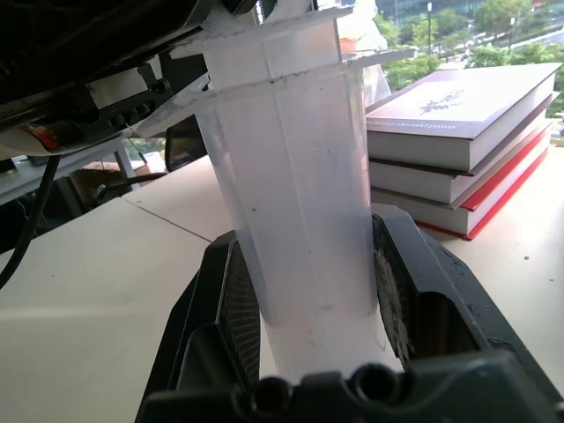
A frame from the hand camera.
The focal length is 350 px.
Prompt: Is the spot at pixel [226, 360] more than 3.9 centimeters from where the picture was taken? Format: JSON
Response: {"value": true}

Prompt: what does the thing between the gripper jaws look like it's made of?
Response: It looks like translucent, frosted plastic.

Prompt: how far apart the spot at pixel [524, 155] and the spot at pixel [233, 371]
I need it in centimeters. Format: JSON
Response: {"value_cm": 41.0}

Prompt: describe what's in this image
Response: A black gripper holds a translucent plastic container over a white table, with a stack of books on the right and greenery visible outside behind them.

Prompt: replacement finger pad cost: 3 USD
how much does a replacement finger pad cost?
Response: A replacement finger pad costs 3 USD.

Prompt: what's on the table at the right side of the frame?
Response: a stack of books

Prompt: how far is the spot @ [304, 239] from the spot at pixel [515, 200] in real life
I need it in centimeters. Format: JSON
Response: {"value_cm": 38.8}

Prompt: Camera-to-spot @ [304, 239] range? I need it in centimeters. Format: JSON
Response: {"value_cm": 7.9}

